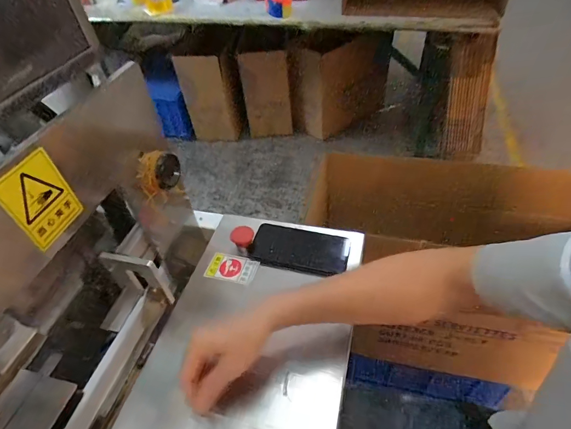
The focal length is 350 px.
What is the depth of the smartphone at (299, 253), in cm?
58.5
